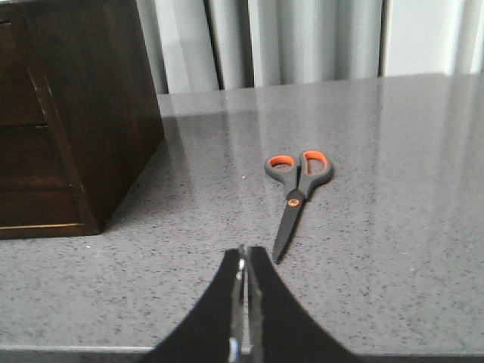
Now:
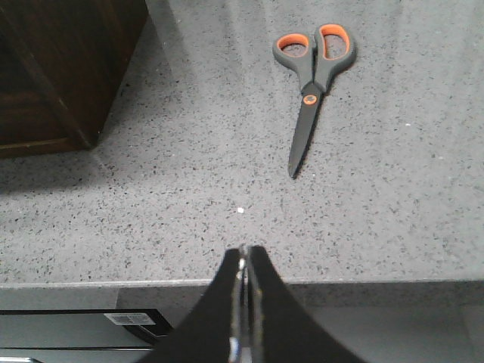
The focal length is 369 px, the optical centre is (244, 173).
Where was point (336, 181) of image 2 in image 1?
[314, 268]
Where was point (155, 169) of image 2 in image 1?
[153, 251]
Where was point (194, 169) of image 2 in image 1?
[189, 252]
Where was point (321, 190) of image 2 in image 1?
[300, 274]
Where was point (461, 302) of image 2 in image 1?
out of view
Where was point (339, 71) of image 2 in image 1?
[319, 184]
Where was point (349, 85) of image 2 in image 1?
[326, 195]
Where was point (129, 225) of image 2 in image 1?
[124, 297]
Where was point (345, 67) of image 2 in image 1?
[324, 182]
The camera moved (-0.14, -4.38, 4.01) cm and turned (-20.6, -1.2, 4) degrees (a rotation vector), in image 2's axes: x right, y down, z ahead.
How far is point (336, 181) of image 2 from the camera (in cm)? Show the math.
In image 1: (314, 268)
Lens distortion: small
With the camera's turn undone = (314, 268) rotated by (20.6, 1.2, -4) degrees = (322, 128)
Shift in y = 128 - 181 = -53 px
Pixels from centre = 128 - 173 = -45 px
Depth = (focal length * move down - pixels from centre * move ahead) / shift = (369 * (-4.38) - (-45) * 4.01) / (-53) = (-1616.22 - (-180.45)) / (-53) = -1435.77 / (-53) = 27.1 cm
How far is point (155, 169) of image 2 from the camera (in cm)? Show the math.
In image 1: (153, 251)
Lens distortion: small
With the camera's turn undone = (153, 251) rotated by (20.6, 1.2, -4) degrees = (163, 123)
Shift in y = 123 - 169 = -46 px
Pixels from centre = 123 - 173 = -50 px
Depth = (focal length * move down - pixels from centre * move ahead) / shift = (369 * (-4.38) - (-50) * 4.01) / (-46) = (-1616.22 - (-200.5)) / (-46) = -1415.72 / (-46) = 30.8 cm
